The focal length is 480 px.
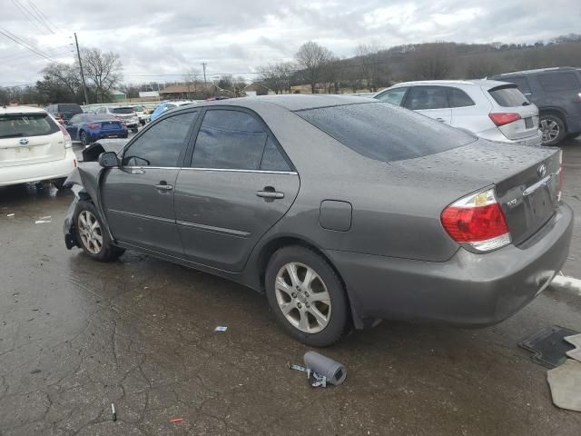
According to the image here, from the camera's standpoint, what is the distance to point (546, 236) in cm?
281

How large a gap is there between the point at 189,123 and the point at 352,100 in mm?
1331

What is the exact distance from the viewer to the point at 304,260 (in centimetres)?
297

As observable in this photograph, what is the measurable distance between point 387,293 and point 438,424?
70 centimetres

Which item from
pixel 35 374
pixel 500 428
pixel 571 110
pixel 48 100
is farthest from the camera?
pixel 48 100

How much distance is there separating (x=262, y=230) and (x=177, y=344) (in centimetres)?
102

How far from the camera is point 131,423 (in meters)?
2.54

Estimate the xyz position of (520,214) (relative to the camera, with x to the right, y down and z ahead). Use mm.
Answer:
(1277, -18, 2652)

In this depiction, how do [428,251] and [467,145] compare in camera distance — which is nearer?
[428,251]

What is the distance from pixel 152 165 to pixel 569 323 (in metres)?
3.41

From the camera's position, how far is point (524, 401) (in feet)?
8.41

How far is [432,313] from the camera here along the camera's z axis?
256cm

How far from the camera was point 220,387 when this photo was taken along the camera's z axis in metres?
2.82

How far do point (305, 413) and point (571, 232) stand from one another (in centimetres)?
207

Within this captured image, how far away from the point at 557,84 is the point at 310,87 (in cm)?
2561

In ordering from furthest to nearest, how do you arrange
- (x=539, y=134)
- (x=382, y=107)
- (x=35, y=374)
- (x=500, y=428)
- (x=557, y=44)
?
(x=557, y=44) → (x=539, y=134) → (x=382, y=107) → (x=35, y=374) → (x=500, y=428)

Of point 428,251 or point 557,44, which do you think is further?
point 557,44

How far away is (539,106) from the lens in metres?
11.1

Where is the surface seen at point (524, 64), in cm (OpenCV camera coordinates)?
(1316, -866, 2691)

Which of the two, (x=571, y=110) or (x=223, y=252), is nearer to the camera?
(x=223, y=252)

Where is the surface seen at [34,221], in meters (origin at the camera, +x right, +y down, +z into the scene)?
(-3.79, 0.05, 7.08)

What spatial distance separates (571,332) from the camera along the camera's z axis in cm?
317

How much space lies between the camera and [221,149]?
3553mm
